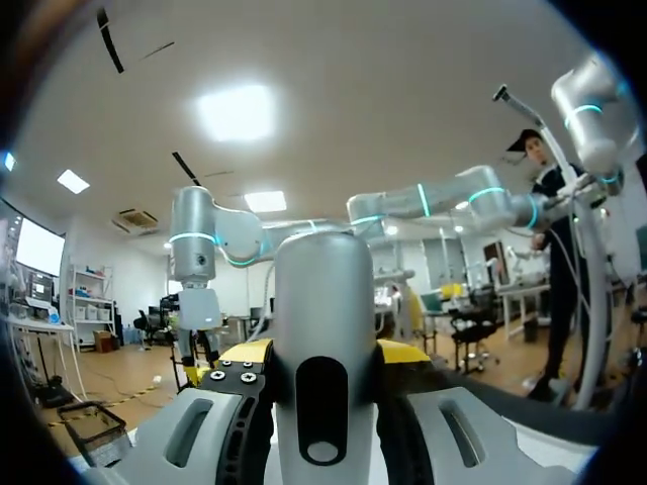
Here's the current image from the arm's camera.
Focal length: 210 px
<question>Checking: how far is the probe at x=324, y=334 from the spot at x=438, y=311?</question>
<answer>2.40 meters</answer>
<question>Checking: how far is the spot at x=151, y=321 from the spot at x=310, y=88?</question>
<answer>5.23 meters</answer>
<question>Checking: how far is the spot at x=497, y=296 from the spot at x=347, y=131?</question>
<answer>3.43 meters</answer>
<question>Checking: how far is the spot at x=397, y=166 from the spot at x=152, y=240?</question>
<answer>5.23 meters</answer>
<question>Which is closer: the probe at x=324, y=334, the spot at x=497, y=296?</question>
<answer>the probe at x=324, y=334</answer>
<question>Is the separation between the spot at x=347, y=131 and the camera under 0.9 meters? Answer yes or no.</question>
<answer>no</answer>
